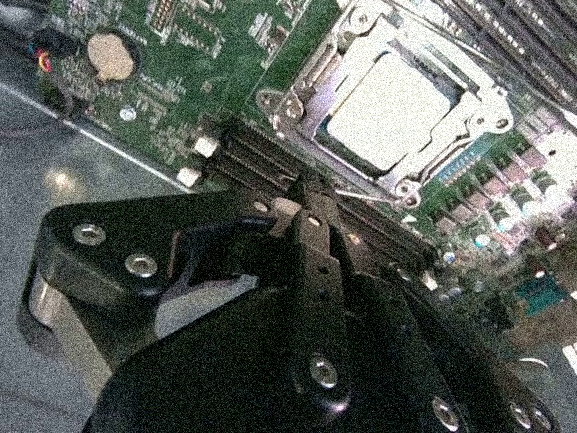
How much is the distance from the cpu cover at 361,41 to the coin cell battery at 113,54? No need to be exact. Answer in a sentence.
In the real scene, the cpu cover at 361,41 and the coin cell battery at 113,54 are separated by 11 cm, point to point.
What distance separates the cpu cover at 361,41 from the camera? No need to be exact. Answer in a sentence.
The estimated depth of the cpu cover at 361,41 from the camera is 14 cm.
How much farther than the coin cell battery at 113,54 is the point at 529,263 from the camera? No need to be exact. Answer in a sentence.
The front-to-back separation from the coin cell battery at 113,54 back to the point at 529,263 is 6 cm.
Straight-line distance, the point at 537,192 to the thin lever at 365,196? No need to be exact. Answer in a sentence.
A straight line from the point at 537,192 to the thin lever at 365,196 would be 9 cm long.
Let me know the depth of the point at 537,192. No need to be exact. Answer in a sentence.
In this image, the depth of the point at 537,192 is roughly 18 cm.
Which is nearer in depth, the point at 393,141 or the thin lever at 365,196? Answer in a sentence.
Between the point at 393,141 and the thin lever at 365,196, the one more in the foreground is the point at 393,141.
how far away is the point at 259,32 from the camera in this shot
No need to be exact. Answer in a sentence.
The distance from the camera to the point at 259,32 is 15 cm.
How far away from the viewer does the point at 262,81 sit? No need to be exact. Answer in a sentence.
By my estimate, the point at 262,81 is 16 cm from the camera.
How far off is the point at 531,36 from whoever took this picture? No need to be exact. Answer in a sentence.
Measured from the camera, the point at 531,36 is 14 cm away.
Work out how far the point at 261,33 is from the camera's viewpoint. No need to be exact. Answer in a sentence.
The point at 261,33 appears at a camera distance of 15 cm.
